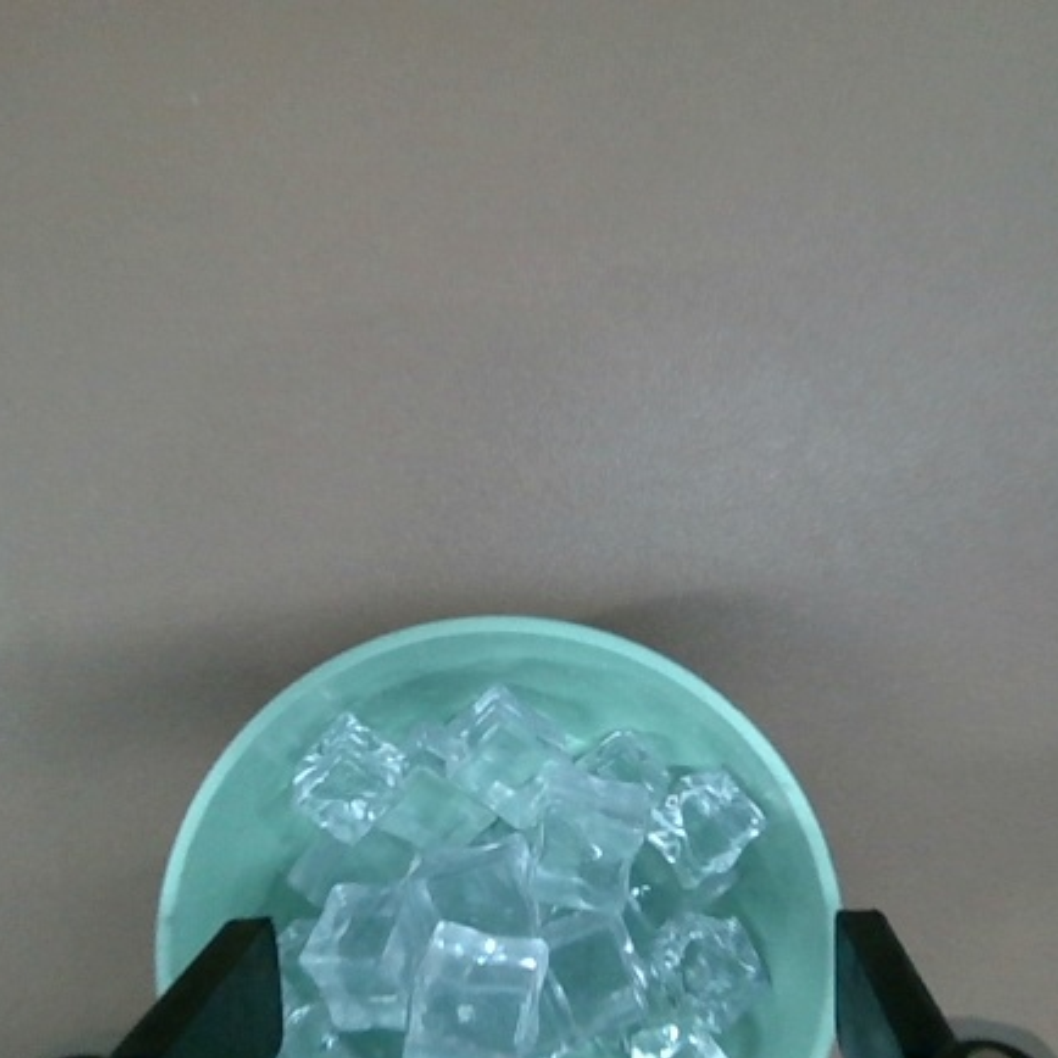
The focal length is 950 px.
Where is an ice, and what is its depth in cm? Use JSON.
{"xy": [476, 981], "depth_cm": 20.4}
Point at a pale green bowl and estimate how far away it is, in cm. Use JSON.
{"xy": [596, 681], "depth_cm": 19.6}
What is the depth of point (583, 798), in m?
0.206
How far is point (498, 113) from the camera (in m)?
0.230
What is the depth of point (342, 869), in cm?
20.7
